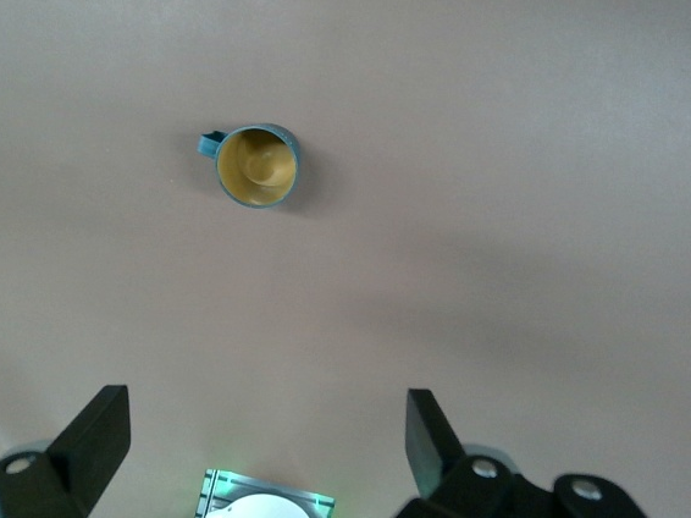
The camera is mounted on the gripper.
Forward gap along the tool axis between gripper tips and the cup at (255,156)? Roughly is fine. 41 cm
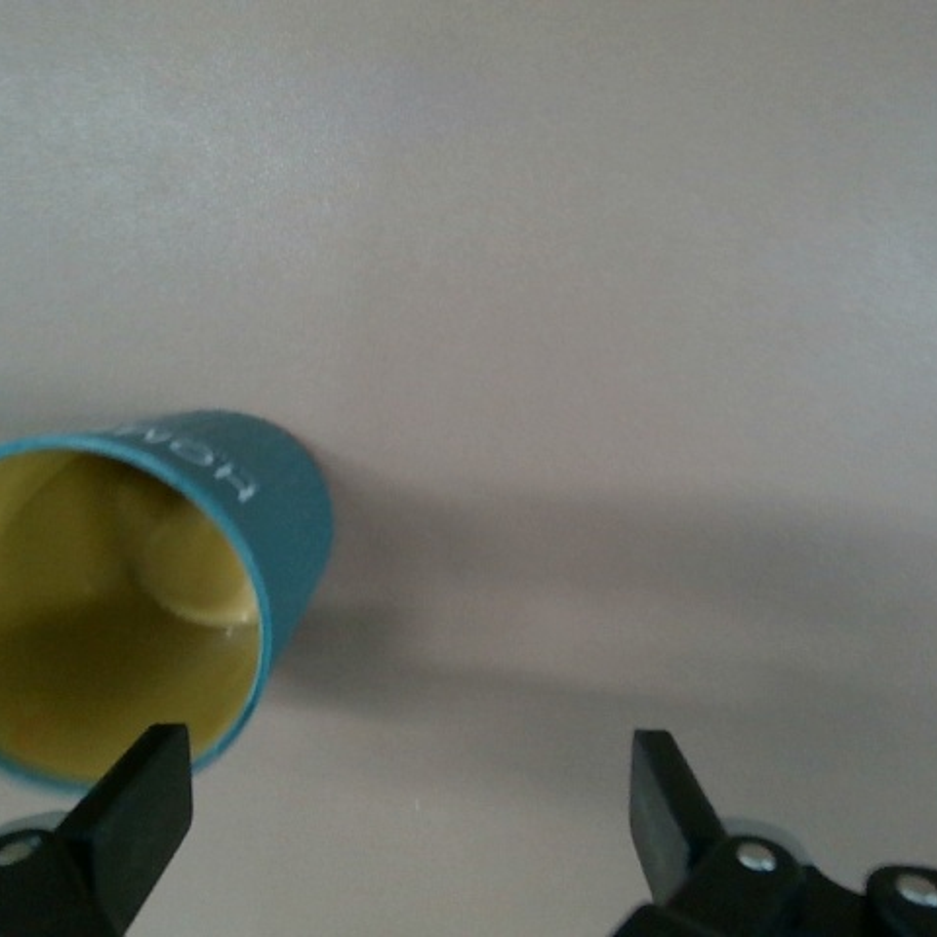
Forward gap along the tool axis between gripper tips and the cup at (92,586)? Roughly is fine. 8 cm
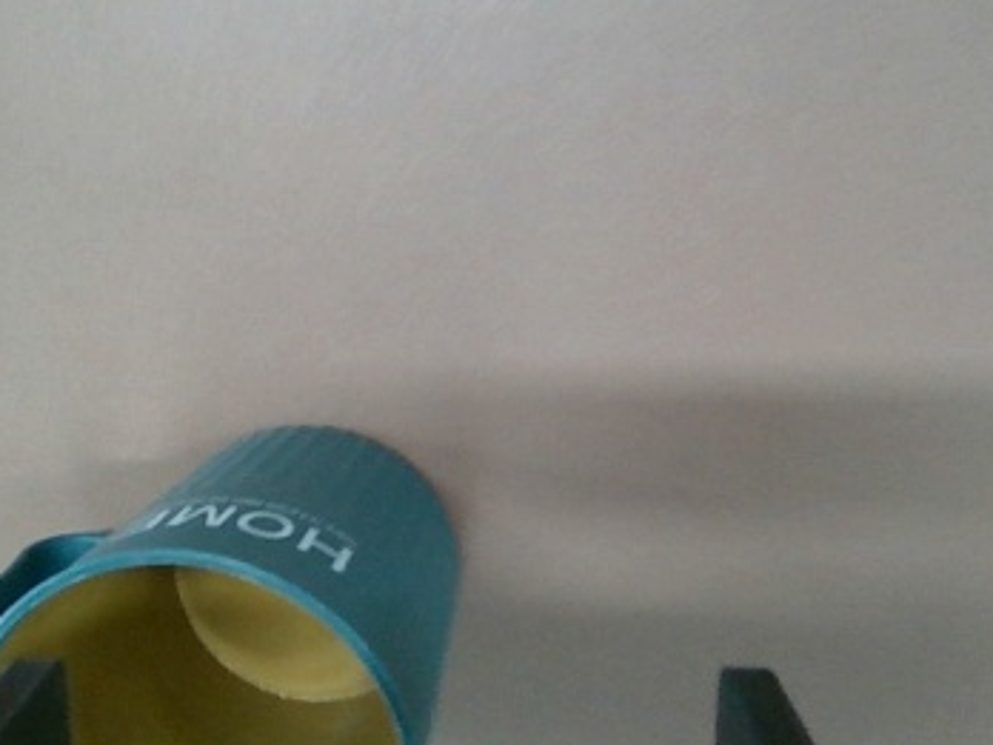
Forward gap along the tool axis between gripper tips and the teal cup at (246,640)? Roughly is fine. 12 cm
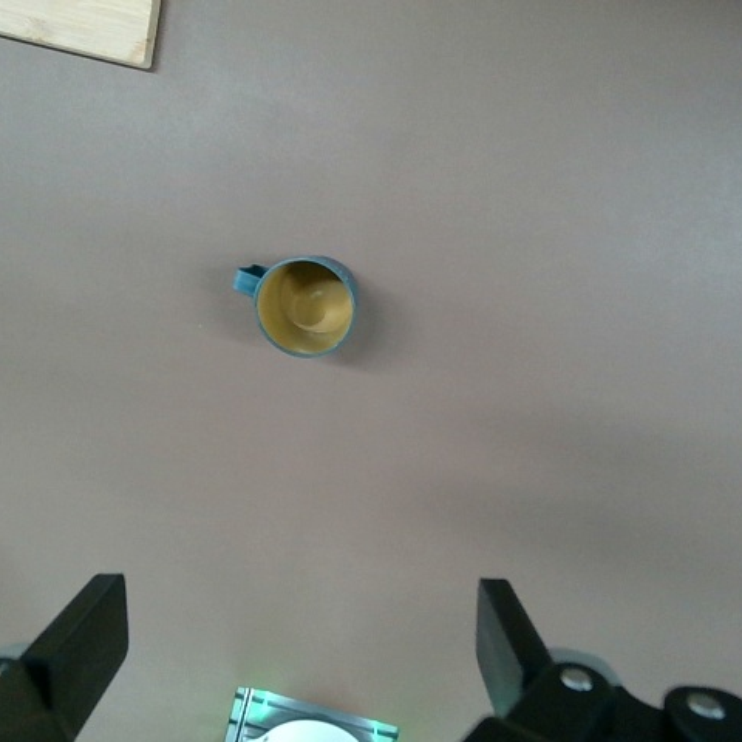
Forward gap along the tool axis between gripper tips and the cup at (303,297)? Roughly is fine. 43 cm
